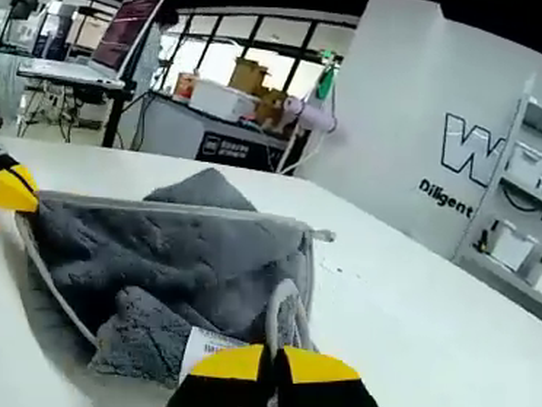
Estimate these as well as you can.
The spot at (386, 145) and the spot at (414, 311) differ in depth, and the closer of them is the spot at (414, 311).
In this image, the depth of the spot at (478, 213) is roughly 161 centimeters.
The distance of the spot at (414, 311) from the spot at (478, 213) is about 159 centimeters.
